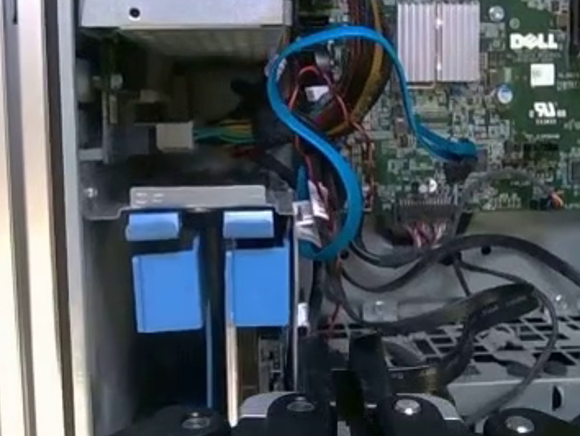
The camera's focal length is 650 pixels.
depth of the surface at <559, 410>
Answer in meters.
0.292 meters
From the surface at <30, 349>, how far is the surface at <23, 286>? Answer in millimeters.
37 millimeters
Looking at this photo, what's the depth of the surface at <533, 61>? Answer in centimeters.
34.7 centimeters
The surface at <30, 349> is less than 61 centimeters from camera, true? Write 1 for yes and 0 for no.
1
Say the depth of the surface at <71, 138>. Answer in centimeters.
19.3 centimeters
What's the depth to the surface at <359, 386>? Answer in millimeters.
131 millimeters
